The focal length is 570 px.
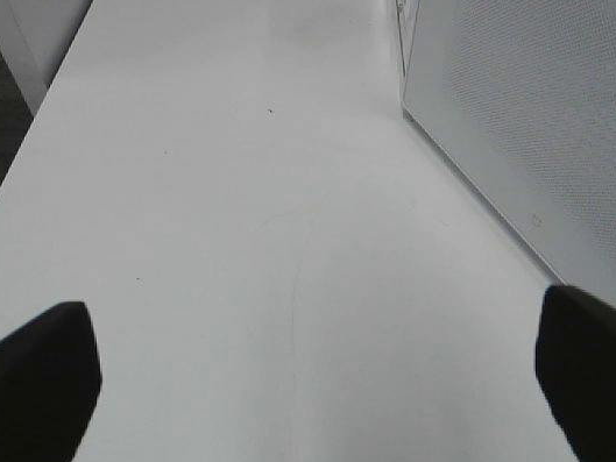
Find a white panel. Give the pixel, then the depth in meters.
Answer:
(554,111), 0.362 meters

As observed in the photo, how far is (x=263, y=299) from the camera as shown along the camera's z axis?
0.419 m

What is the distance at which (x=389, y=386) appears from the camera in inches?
14.82

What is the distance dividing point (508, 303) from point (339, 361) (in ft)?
0.431

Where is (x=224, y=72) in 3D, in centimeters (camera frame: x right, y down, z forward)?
(-8.6, -16.2, 59.0)

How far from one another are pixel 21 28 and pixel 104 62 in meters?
0.082

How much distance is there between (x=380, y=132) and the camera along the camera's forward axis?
53.2 cm

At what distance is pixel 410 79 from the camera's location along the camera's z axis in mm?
514

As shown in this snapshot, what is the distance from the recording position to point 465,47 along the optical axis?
425 millimetres

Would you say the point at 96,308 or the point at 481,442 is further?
the point at 96,308

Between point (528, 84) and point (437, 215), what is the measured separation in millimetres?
130

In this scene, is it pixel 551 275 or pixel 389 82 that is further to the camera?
pixel 389 82

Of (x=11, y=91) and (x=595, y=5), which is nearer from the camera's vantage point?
(x=595, y=5)

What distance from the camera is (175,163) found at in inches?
20.02

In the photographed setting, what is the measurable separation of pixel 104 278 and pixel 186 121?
0.181m

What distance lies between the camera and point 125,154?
516mm

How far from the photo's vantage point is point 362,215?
1.536 feet

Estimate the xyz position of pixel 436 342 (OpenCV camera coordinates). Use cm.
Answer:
(8.8, 7.7, 39.6)
